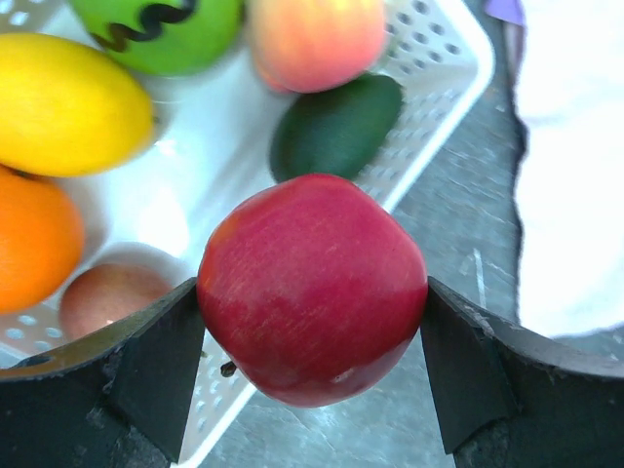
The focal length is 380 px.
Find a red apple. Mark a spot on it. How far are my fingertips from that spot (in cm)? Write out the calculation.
Where the fingertips would meet: pixel (311, 282), depth ≈ 14.9 cm
Red apple: pixel (313, 278), depth ≈ 10.4 cm
Ahead = object depth − fingertip depth = 10.4 − 14.9 = -4.5 cm
Right of the fingertips ≈ 0.1 cm
Down from the fingertips ≈ -0.7 cm
Straight-line distance = √(ahead² + right² + down²) = √((-4.5)² + 0.1² + (-0.7)²) = 4.6 cm
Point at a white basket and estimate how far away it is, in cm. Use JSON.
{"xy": [170, 197], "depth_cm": 24.7}
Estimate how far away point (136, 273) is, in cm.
22.1
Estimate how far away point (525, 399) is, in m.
0.071
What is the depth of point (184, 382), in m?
0.118
